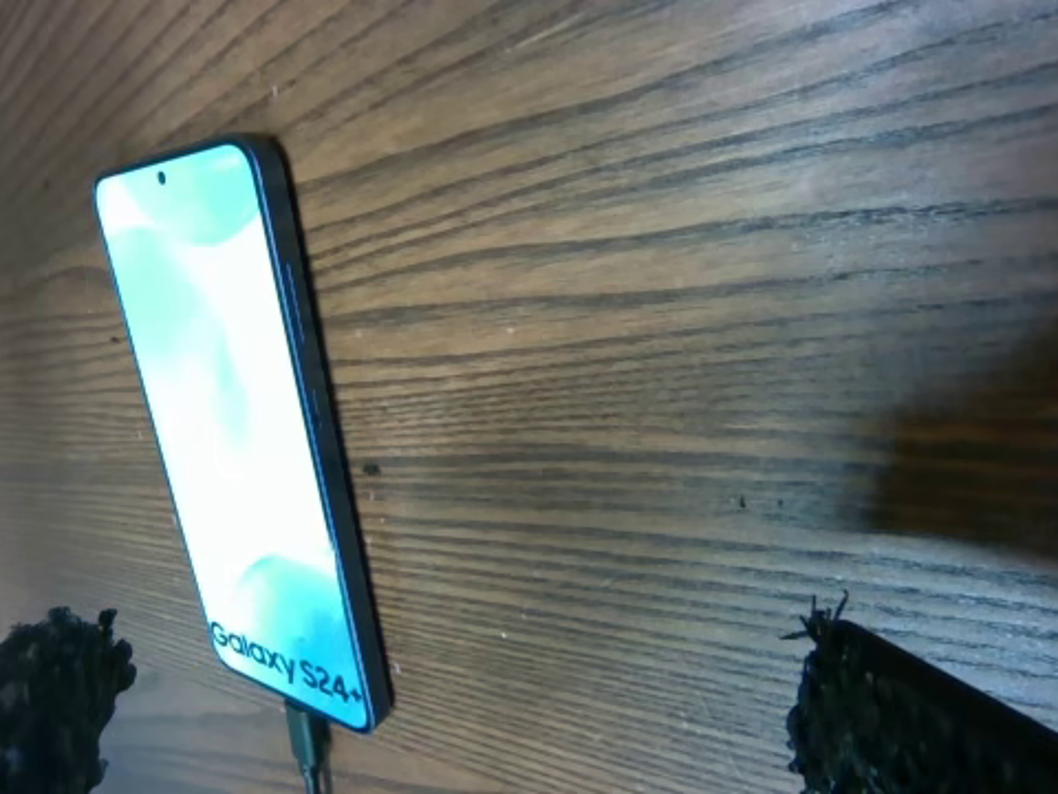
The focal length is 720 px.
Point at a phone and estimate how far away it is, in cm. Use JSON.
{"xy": [195, 208], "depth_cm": 17.1}
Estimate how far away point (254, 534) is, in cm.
19.7
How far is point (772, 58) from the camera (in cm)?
10.0
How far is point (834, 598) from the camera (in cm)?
11.7
